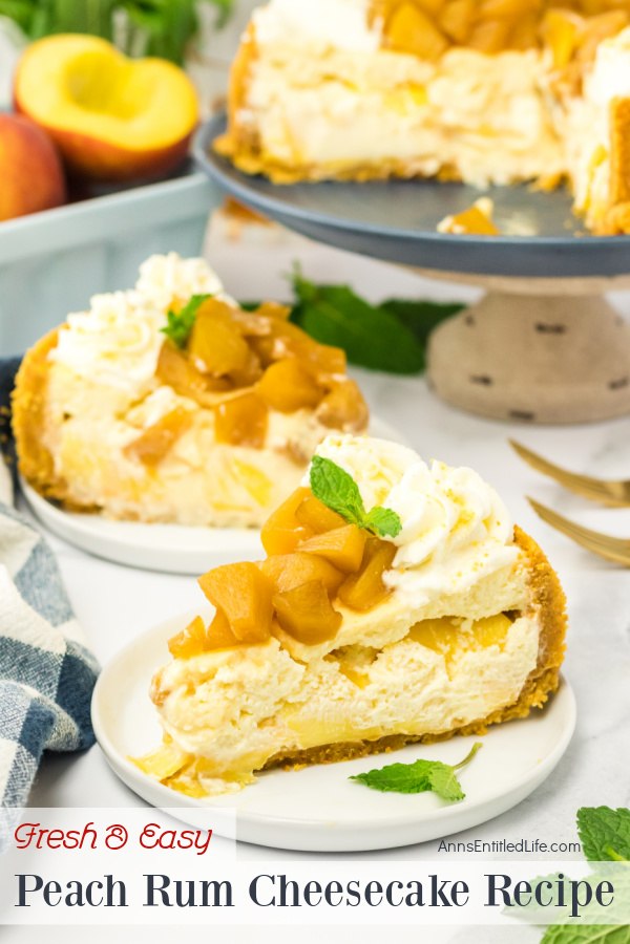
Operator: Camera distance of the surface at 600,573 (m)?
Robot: 0.726 m
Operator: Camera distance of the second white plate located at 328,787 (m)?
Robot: 0.585 m
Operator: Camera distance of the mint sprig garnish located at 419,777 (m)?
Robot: 0.580 m
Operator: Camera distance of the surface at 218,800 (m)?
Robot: 0.576 m
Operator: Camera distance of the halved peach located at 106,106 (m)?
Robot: 0.953 m
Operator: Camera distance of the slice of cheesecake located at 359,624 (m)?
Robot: 0.587 m
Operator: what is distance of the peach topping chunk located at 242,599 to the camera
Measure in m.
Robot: 0.575 m
